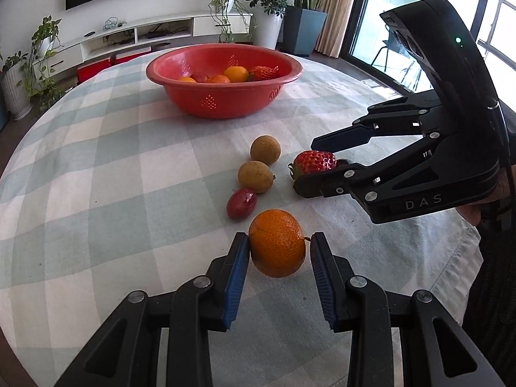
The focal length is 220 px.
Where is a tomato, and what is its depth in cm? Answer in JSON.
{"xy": [242, 201], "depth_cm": 15.7}
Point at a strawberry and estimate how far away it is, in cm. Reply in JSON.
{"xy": [309, 161], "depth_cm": 17.5}
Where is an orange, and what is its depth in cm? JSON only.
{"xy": [277, 237], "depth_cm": 11.1}
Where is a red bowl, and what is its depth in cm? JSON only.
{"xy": [202, 99], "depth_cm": 20.5}
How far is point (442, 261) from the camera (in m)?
0.154
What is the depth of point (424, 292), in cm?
6.5
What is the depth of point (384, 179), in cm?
12.4
